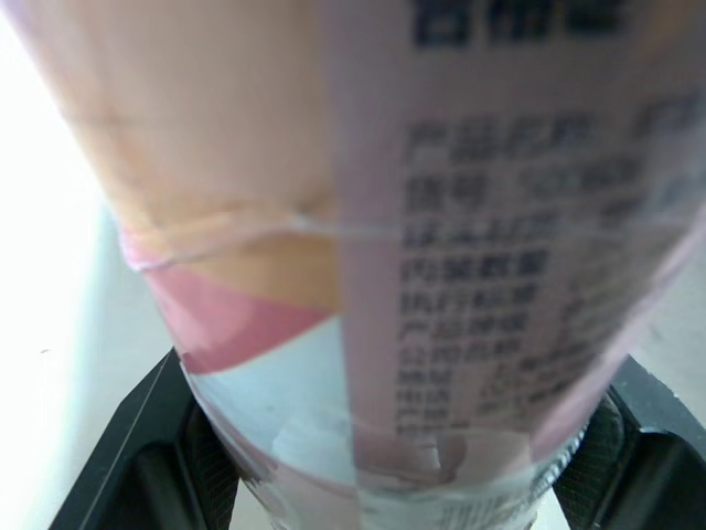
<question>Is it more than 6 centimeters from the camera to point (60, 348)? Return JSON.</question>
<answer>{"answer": true}</answer>
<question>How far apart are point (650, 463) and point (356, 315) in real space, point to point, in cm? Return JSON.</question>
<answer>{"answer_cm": 4.8}</answer>
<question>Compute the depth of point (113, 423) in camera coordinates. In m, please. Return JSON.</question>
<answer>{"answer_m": 0.062}</answer>
